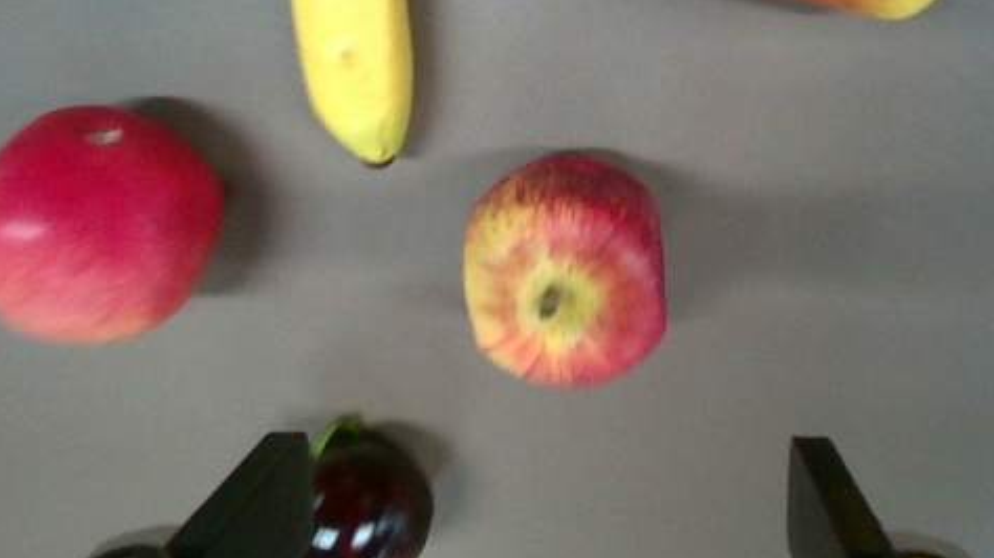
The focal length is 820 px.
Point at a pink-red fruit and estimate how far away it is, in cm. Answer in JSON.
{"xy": [87, 227], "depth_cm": 24.6}
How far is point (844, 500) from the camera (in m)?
0.125
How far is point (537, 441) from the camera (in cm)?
33.4
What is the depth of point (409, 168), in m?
0.304
